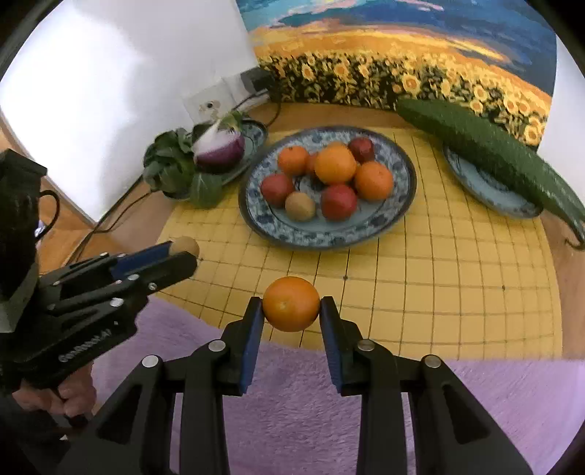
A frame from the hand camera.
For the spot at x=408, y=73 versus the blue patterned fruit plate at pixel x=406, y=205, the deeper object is the spot at x=408, y=73.
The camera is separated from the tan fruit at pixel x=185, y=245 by 15 cm.
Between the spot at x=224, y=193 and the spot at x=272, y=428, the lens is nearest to the spot at x=272, y=428.
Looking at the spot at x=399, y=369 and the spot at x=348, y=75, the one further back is the spot at x=348, y=75.
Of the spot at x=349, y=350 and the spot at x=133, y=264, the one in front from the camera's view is the spot at x=349, y=350.
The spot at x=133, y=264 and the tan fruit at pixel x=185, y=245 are 5 cm apart.
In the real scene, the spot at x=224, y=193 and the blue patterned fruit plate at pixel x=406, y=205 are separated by 20 cm, point to point.
